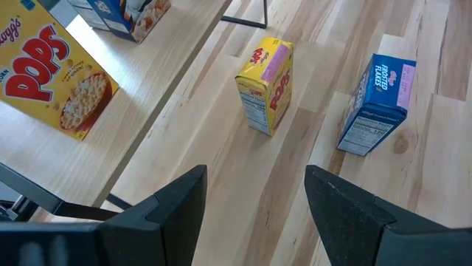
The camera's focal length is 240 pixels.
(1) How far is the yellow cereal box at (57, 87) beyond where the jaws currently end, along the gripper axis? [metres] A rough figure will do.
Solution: 0.11 metres
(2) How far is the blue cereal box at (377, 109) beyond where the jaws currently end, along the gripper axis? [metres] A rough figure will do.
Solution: 0.13 metres
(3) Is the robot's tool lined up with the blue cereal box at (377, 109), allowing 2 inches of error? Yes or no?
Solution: No
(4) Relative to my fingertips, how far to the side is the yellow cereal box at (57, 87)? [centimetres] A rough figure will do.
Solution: Left: 16 centimetres
